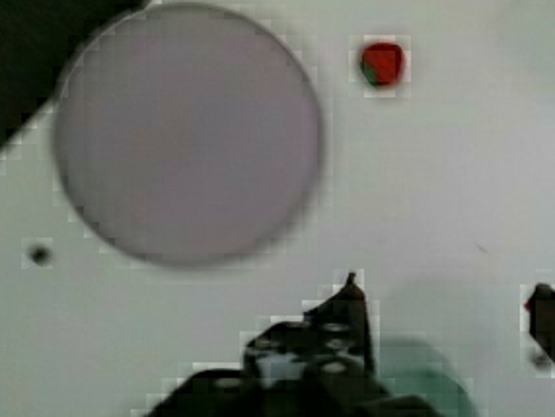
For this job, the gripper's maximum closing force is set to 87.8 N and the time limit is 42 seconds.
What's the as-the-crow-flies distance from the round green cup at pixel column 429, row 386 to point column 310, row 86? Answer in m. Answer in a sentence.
distance from the round green cup at pixel column 429, row 386 to point column 310, row 86 is roughly 0.294 meters

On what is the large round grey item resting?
On a pale, flat surface.

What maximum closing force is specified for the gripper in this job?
87.8 N

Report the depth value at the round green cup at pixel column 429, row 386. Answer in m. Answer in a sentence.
Along the camera's viewing axis, the round green cup at pixel column 429, row 386 is 0.539 meters out.

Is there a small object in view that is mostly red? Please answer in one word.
Yes

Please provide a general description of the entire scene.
The view looks down on a pale surface holding a large round greyish item and a small, mostly red object with a patch of green. A dark mechanical gripper extends into the lower part of the image, with a translucent green rounded item partly visible beside it. Dark areas also appear at the upper left corner and the right edge.

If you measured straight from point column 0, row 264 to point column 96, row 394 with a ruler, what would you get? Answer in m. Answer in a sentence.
A string stretched from point column 0, row 264 to point column 96, row 394 would measure 0.144 meters.

